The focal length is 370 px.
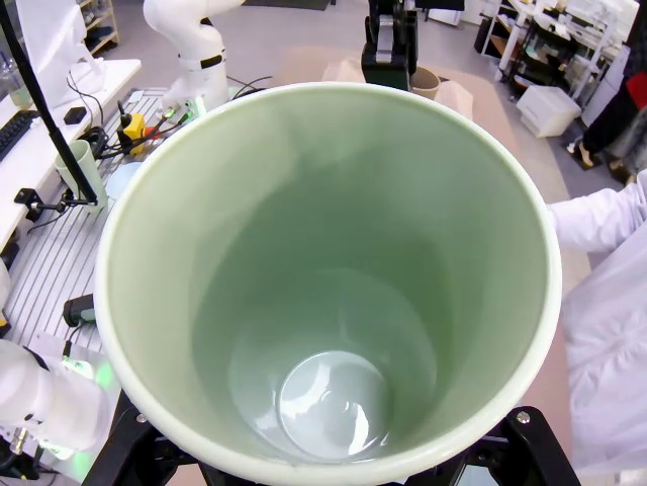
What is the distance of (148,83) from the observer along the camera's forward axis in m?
2.250

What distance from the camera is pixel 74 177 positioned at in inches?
22.67

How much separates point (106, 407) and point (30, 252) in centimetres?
43.9

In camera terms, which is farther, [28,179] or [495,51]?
[495,51]

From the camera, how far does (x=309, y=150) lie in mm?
121

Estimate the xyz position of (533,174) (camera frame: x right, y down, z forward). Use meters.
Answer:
(1.313, -0.492, 2.063)

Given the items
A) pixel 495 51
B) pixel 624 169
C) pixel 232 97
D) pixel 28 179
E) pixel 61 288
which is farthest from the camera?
pixel 495 51

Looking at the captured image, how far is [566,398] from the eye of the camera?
435 mm

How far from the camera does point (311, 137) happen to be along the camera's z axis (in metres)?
0.118

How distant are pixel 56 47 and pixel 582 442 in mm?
1402

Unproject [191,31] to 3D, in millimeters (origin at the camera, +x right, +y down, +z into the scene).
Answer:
(-301, -484, 670)

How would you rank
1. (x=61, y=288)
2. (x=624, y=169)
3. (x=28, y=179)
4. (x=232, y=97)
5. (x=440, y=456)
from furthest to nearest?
(x=624, y=169) > (x=232, y=97) > (x=28, y=179) > (x=61, y=288) > (x=440, y=456)

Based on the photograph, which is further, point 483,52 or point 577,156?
point 483,52

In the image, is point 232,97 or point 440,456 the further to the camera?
point 232,97

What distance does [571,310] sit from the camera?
0.497 meters

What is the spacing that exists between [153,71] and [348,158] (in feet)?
9.586

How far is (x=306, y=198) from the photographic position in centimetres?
13.2

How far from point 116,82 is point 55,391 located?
3.138 feet

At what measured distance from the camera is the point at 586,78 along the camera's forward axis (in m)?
2.329

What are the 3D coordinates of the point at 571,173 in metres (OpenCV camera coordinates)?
(1.700, -0.544, 2.129)

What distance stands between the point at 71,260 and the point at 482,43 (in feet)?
12.069

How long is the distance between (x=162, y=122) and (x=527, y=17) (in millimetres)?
2792

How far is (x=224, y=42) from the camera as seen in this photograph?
2.637 metres
